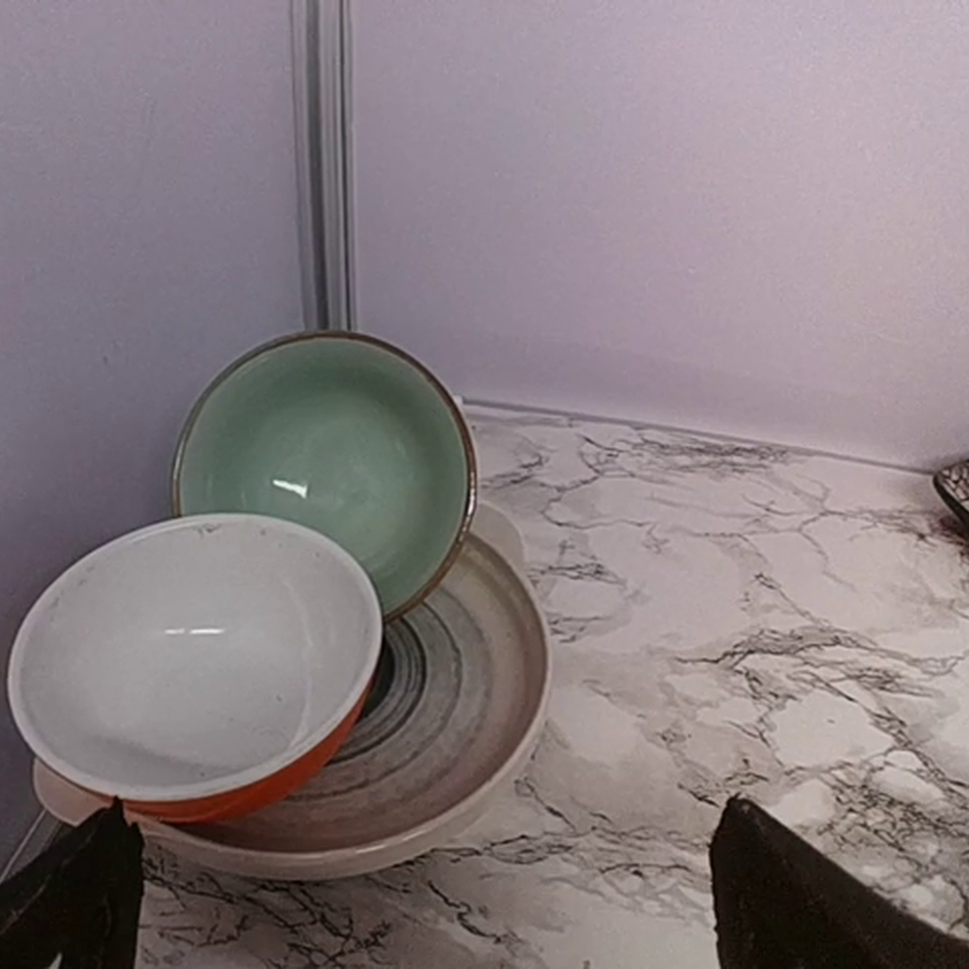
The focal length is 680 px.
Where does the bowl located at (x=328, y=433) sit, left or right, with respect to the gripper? left
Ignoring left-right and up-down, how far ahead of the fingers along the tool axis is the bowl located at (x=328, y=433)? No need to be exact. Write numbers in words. eight inches
